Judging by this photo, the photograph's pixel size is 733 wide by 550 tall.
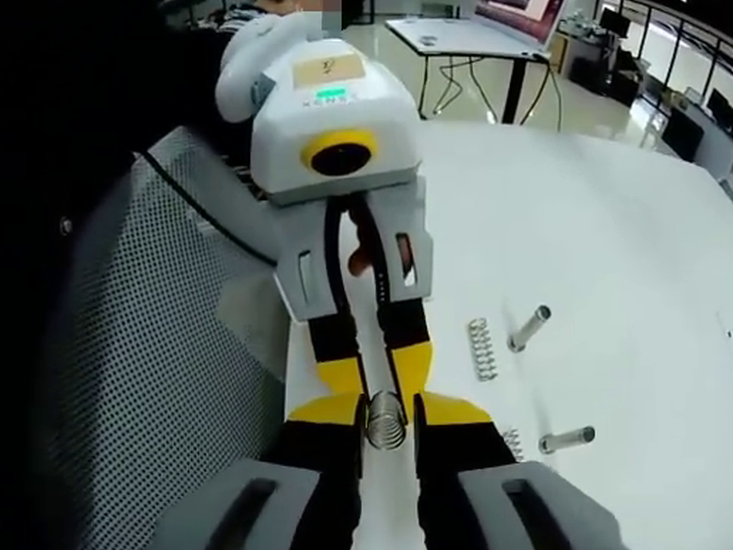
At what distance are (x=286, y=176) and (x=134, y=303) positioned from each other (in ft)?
0.457

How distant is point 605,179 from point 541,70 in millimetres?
4685

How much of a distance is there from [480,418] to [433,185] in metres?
0.330

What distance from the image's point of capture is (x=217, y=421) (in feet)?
0.617

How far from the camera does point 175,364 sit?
173mm

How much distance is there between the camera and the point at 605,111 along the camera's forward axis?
2441mm

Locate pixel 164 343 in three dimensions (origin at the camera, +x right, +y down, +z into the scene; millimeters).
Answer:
(-138, 47, 168)

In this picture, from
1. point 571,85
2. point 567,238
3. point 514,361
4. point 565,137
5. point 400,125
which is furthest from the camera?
point 571,85

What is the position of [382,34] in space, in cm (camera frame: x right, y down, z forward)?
(18.3, -334.1, 321.2)

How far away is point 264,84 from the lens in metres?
0.091

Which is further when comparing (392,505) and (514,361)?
(514,361)

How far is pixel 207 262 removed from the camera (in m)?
0.217

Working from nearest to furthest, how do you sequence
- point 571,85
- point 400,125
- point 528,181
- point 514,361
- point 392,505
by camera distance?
point 400,125
point 392,505
point 514,361
point 528,181
point 571,85

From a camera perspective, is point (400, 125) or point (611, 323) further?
point (611, 323)

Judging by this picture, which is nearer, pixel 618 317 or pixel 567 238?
pixel 618 317

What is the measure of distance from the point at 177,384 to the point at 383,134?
199 mm

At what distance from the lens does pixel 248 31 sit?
0.086m

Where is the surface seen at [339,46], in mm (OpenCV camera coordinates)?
(-11, -88, 91)

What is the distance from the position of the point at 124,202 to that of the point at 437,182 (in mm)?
346

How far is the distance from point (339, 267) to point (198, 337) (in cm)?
12.9

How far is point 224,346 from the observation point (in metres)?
0.219

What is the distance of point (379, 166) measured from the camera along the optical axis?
0.117 meters

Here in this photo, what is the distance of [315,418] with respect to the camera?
0.291ft
